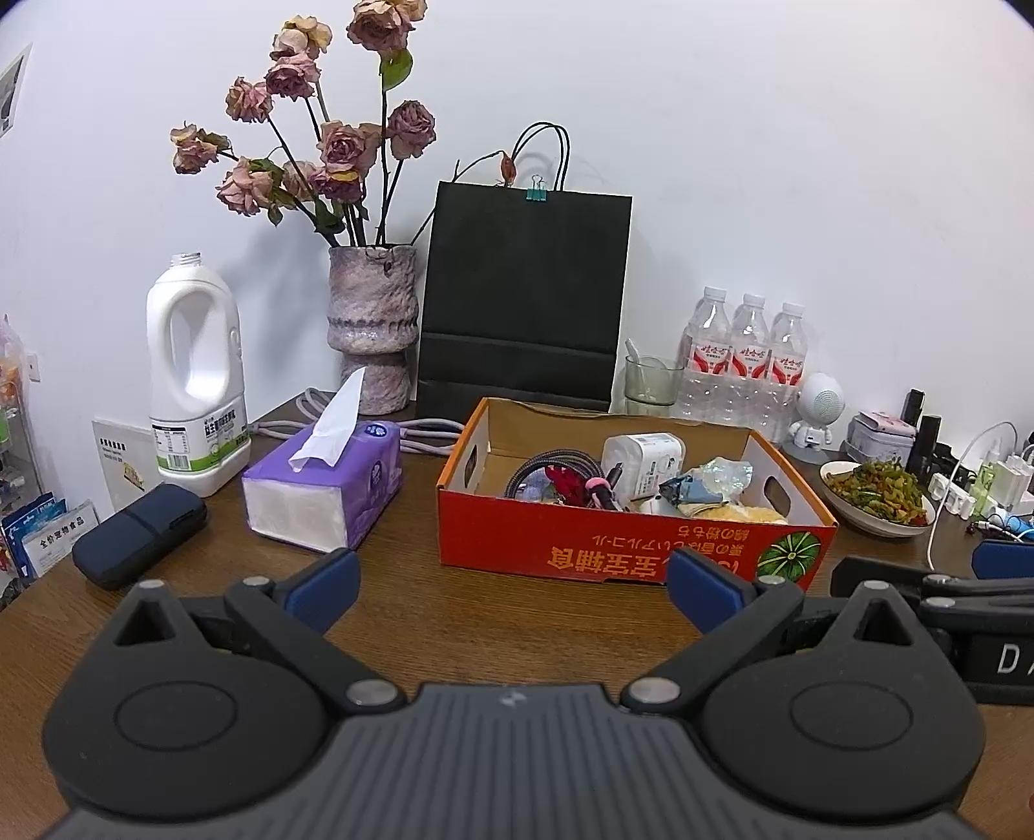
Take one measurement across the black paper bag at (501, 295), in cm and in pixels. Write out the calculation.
Actual size ≈ 25.1 cm
Opposite edges: (424, 288), (622, 306)
Apparent size = sqrt((622 - 424)^2 + (306 - 288)^2) = 199 px
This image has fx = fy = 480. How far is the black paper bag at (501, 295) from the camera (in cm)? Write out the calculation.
Depth = focal length * actual size / apparent size = 480 * 25.1 / 199 = 60.5 cm
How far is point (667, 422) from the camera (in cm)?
54.7
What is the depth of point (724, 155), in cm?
58.0
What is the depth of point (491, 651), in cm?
29.8
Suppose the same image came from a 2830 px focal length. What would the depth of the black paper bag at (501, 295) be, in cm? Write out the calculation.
Depth = focal length * actual size / apparent size = 2830 * 25.1 / 199 = 356.9 cm
